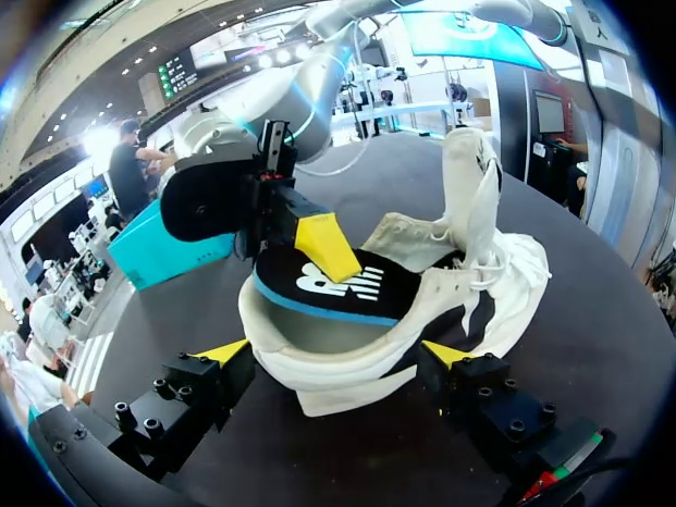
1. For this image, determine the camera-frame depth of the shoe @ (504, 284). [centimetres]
Approx. 14.0 centimetres
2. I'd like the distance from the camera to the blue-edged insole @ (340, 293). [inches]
Approx. 4.4 inches
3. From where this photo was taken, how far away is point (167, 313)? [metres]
Approx. 0.315 metres
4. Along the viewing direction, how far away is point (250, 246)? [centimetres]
Approx. 18.9 centimetres
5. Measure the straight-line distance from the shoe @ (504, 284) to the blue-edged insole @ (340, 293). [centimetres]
Approx. 12.7 centimetres
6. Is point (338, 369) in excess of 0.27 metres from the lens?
No
